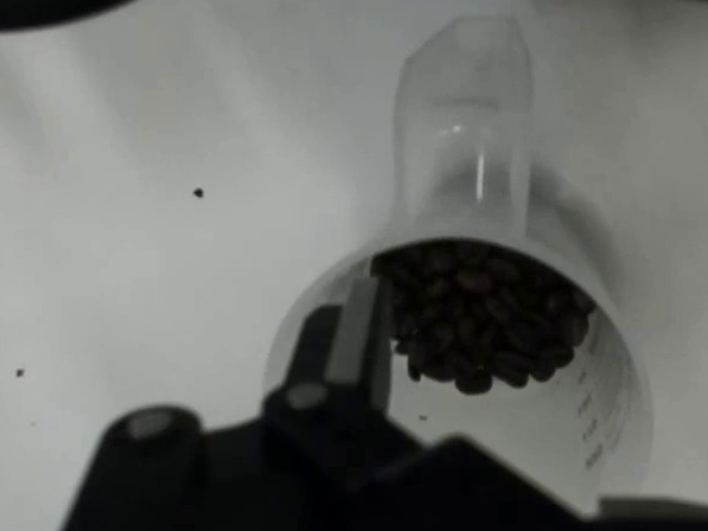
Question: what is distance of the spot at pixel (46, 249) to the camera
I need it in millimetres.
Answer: About 294 millimetres from the camera.

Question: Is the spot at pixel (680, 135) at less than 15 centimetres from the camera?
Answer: no

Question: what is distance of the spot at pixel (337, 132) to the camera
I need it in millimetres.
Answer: Looks like 259 millimetres.

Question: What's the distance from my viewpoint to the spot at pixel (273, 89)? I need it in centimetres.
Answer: Roughly 26.0 centimetres from the viewpoint.

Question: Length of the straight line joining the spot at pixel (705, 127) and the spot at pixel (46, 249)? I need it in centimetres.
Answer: Close to 20.7 centimetres.

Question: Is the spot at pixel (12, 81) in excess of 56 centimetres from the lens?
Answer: no

